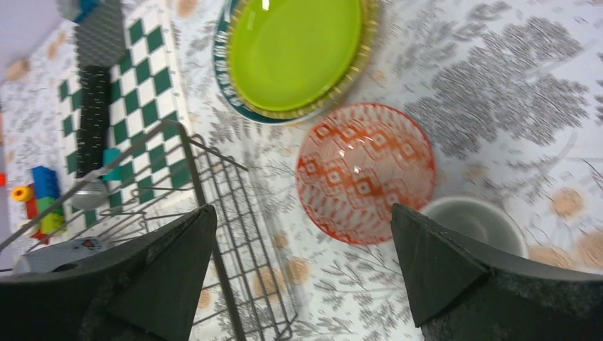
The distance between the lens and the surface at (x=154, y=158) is 453 mm.
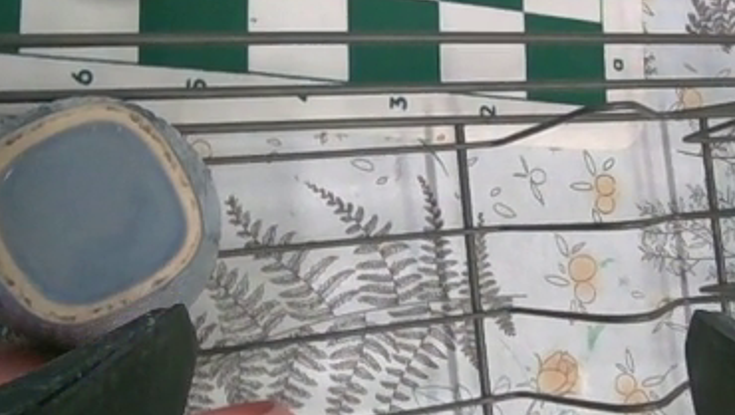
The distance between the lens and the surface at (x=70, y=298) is 179 mm.
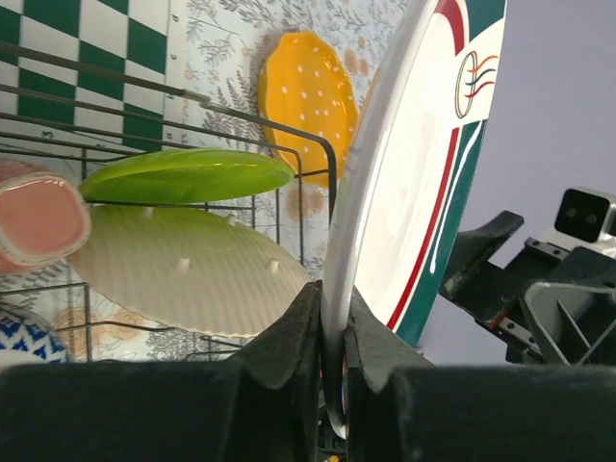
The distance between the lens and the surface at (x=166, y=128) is 390 mm.
